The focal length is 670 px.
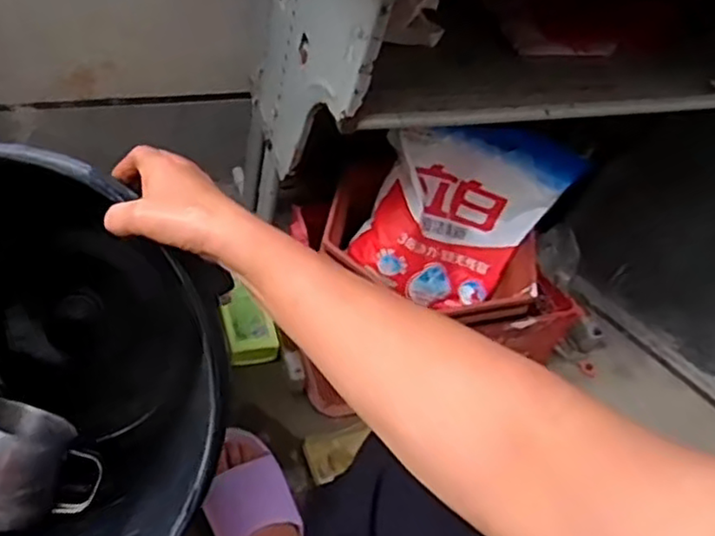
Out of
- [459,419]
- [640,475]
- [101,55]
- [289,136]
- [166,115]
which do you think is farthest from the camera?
[166,115]

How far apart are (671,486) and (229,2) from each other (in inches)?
32.46

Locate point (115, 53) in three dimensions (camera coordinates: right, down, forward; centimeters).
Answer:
(-35.9, -31.8, 92.6)

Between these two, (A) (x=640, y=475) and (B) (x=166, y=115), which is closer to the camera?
(A) (x=640, y=475)

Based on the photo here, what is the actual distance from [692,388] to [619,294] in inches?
6.46

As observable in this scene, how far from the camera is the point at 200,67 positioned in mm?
992

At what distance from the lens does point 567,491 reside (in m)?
0.341

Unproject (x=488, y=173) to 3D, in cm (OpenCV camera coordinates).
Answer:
(16.9, -12.9, 93.9)

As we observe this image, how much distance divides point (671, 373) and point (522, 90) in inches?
24.28

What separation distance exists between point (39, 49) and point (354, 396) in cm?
74.4

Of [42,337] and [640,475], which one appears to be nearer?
[640,475]

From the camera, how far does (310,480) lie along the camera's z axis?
3.034 feet

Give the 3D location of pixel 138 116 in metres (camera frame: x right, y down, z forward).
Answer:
(-0.351, -0.241, 1.016)

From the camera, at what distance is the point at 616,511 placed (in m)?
0.329

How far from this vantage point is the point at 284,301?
1.399ft

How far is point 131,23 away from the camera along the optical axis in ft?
2.958

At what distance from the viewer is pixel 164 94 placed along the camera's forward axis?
3.293 ft

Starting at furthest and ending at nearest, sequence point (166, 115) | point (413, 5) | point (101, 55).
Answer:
point (166, 115) → point (101, 55) → point (413, 5)

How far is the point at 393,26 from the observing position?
28.73 inches

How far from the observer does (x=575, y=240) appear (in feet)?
3.720

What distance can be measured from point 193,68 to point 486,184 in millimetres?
465

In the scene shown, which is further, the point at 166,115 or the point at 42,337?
the point at 166,115

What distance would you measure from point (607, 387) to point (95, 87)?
91.3 cm
